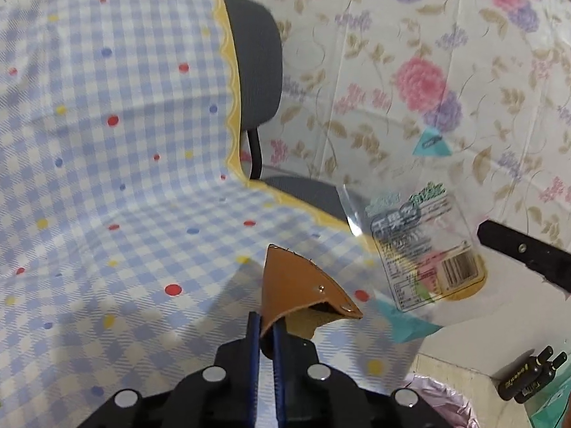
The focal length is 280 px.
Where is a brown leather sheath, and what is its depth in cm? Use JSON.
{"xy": [299, 293], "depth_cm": 13.7}
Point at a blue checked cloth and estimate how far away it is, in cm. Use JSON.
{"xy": [69, 141], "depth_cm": 26.5}
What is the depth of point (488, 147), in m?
0.394
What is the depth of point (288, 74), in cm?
51.1
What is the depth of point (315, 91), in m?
0.510
